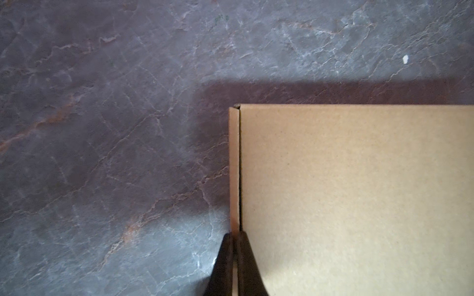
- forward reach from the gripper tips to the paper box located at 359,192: 1.8 cm
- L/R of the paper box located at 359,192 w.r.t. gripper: Right
